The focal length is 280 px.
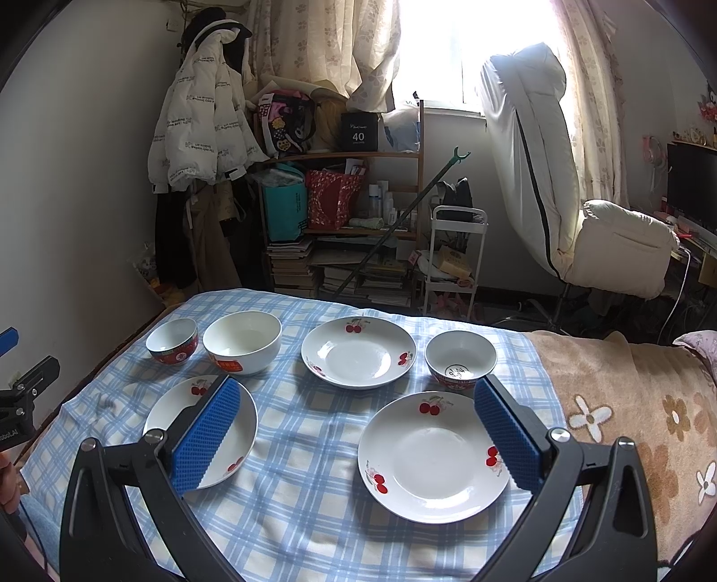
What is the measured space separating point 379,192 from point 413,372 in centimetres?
89.3

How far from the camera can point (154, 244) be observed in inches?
41.25

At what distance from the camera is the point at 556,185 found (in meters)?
0.554

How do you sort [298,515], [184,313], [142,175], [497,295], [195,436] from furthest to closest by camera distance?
[497,295] > [142,175] > [184,313] > [298,515] > [195,436]

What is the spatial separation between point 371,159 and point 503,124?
0.651 meters

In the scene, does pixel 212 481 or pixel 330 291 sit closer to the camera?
pixel 212 481

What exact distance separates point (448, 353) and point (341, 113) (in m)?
0.977

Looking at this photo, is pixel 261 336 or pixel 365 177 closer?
pixel 261 336

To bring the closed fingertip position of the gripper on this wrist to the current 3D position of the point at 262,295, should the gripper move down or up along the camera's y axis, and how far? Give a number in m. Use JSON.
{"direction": "up", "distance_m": 0.042}

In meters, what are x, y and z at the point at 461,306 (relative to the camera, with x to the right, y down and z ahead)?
(0.488, 0.044, 1.238)

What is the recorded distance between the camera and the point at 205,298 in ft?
2.189

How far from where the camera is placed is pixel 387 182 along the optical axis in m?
1.143

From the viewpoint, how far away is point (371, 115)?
0.894 meters

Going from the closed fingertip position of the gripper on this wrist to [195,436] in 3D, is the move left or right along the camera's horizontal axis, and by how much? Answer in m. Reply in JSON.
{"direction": "left", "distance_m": 0.053}

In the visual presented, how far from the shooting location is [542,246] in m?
0.671

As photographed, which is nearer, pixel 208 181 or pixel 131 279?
pixel 208 181

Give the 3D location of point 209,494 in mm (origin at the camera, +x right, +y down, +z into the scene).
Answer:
(-177, 234, 231)

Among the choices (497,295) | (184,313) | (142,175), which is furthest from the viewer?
(497,295)

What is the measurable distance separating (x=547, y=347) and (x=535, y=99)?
0.617m

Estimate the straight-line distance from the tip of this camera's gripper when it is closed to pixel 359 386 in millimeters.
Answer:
246

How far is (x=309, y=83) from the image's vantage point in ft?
2.875

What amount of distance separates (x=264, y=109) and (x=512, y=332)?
1143mm

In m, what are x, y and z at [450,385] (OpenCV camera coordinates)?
(0.130, 0.124, 0.359)

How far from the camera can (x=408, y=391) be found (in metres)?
0.389

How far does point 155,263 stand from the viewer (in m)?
1.005

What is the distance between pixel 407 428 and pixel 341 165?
0.981 metres

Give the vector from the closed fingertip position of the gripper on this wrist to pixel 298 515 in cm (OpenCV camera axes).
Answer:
(-6.5, 20.0, 9.8)
